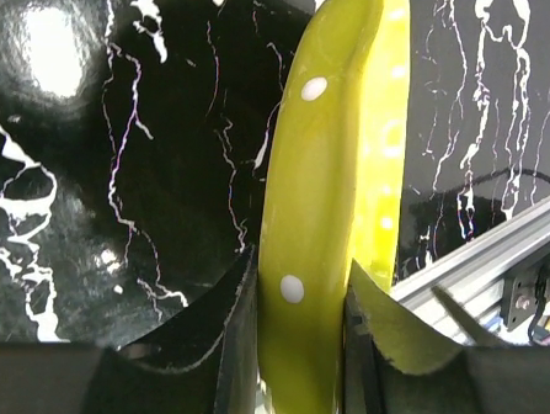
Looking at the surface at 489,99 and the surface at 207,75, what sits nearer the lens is the surface at 207,75.
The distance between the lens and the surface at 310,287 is 11.5 centimetres.
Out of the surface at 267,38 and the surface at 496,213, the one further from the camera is the surface at 496,213.
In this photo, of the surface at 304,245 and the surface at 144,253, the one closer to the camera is the surface at 304,245.
